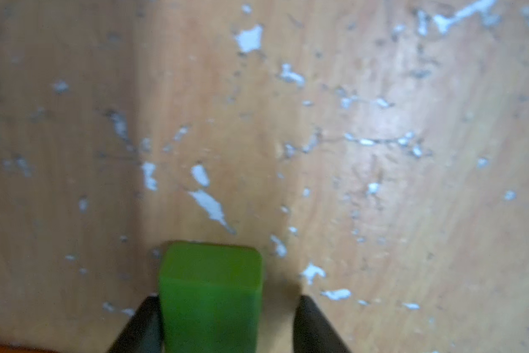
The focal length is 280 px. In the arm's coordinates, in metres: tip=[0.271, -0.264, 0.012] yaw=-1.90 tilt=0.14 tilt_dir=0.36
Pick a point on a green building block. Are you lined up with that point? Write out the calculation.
Green building block: pixel (210, 316)
Going straight down, the gripper lands at: (223, 311)
Gap right in the image ≈ -0.003 m
Gap up in the image ≈ 0.009 m
Image right, in the arm's axes = (cos(yaw), sin(yaw)) = (cos(-1.90), sin(-1.90)) = (-0.323, -0.946)
Image up, in the arm's axes = (-sin(yaw), cos(yaw)) = (0.946, -0.323)
Move = gap right × image right + gap up × image up = -0.003 × (-0.323, -0.946) + 0.009 × (0.946, -0.323) = (0.009, 0.000) m
Goal = tip + move = (0.271, -0.264) + (0.009, 0.000) = (0.280, -0.264) m
Distance to move = √(0.009² + 0.000²) = 0.009 m
Lined up (within 0.02 m)? 0.009 < 0.02, so yes
